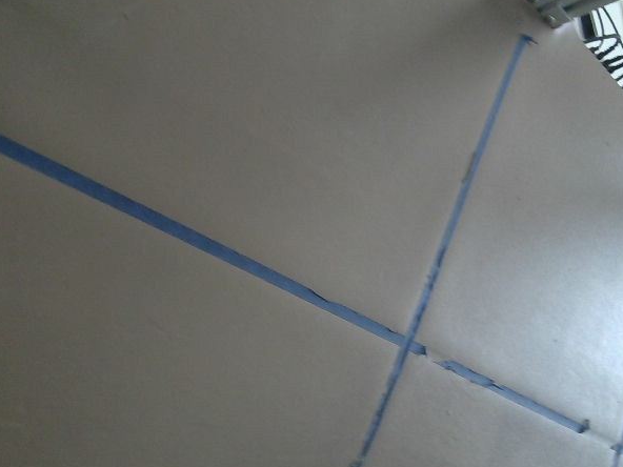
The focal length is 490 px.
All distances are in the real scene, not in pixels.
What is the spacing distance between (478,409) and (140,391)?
324 mm

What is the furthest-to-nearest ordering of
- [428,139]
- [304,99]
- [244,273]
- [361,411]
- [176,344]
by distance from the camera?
[428,139] > [361,411] > [304,99] > [244,273] > [176,344]

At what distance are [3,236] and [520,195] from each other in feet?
1.49

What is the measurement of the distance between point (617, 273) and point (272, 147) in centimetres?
47.9

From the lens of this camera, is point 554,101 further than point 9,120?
Yes

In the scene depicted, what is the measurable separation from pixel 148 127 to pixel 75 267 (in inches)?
3.95

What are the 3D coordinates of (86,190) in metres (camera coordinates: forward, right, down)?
(0.303, -0.139, -0.026)

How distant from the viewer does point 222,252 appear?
34.7 cm

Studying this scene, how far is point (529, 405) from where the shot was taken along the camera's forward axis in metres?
0.52

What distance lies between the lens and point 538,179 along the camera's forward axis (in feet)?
1.70

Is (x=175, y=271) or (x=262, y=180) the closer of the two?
(x=175, y=271)

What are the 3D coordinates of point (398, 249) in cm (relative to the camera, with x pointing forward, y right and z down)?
(42.5, 7.6, 1.4)

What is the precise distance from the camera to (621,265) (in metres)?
0.60

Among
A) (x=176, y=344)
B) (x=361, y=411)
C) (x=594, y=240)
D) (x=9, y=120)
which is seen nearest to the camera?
(x=9, y=120)

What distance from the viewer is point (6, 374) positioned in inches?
11.08

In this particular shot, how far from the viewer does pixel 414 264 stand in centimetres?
43.4

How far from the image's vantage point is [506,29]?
49.4 cm

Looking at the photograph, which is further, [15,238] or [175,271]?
[175,271]

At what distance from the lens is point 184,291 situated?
0.33 m

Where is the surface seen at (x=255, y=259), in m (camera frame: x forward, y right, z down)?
(0.359, -0.041, 0.019)

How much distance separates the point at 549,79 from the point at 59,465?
0.56 metres

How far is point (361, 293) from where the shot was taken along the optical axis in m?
0.41

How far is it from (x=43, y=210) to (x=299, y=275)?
0.18 meters
